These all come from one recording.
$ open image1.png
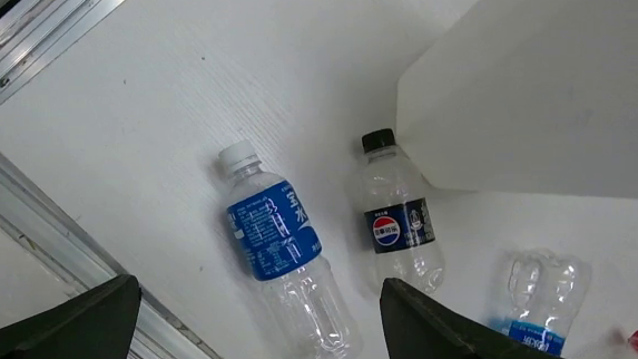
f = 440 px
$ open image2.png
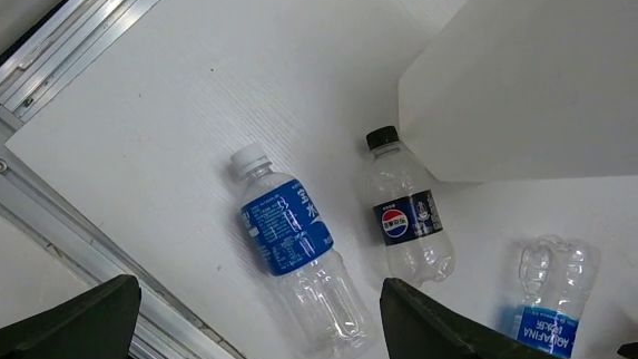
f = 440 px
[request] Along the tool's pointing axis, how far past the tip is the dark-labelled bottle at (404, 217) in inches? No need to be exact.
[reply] 7 inches
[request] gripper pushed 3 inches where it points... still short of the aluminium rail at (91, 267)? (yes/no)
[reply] yes
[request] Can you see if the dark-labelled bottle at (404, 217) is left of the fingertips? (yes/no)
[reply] no
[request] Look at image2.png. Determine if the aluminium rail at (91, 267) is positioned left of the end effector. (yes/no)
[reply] yes
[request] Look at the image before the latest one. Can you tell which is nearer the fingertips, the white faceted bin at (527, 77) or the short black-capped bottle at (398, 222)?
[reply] the white faceted bin
